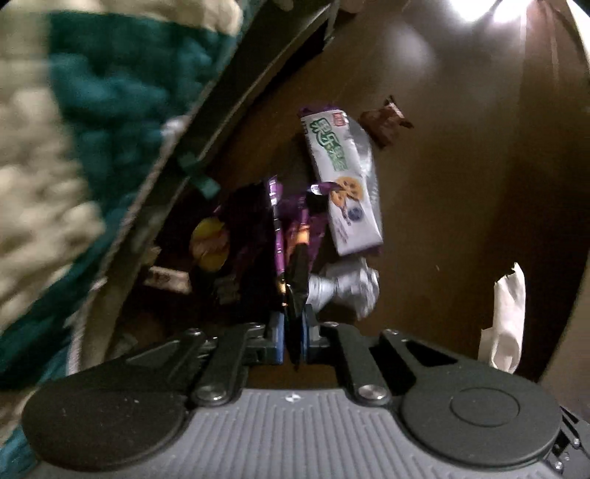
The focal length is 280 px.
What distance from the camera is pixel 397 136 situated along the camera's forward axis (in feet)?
1.058

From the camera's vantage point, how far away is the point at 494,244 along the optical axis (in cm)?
34.0

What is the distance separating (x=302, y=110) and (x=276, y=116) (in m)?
0.056

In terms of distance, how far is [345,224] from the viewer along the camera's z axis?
0.280 m

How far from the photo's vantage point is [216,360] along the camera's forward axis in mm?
75

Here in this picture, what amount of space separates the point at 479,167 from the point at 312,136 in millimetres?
268

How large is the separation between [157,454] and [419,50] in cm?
50.7

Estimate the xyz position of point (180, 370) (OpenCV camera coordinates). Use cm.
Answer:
(-3.1, 3.4, 7.0)

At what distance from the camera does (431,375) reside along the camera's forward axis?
0.064 metres

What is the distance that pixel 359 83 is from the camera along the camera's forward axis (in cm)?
31.6

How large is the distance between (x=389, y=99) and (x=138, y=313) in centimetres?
43.2

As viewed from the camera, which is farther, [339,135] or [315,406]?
[339,135]

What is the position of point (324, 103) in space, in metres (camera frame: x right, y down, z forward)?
(0.043, -0.186, 0.317)

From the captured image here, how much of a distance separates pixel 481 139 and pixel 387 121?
170 millimetres

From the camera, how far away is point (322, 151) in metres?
0.271

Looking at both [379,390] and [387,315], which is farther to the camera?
[387,315]

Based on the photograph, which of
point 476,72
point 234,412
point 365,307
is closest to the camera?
point 234,412

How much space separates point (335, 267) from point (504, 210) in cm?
30.2

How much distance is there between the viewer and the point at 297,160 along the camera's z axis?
12.44 inches

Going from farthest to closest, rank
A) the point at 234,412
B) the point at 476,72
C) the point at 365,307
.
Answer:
the point at 476,72
the point at 365,307
the point at 234,412

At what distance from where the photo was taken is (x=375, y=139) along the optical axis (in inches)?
12.66

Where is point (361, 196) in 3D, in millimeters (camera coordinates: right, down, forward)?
(74, -56, 280)

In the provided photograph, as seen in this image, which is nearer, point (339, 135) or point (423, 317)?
point (339, 135)
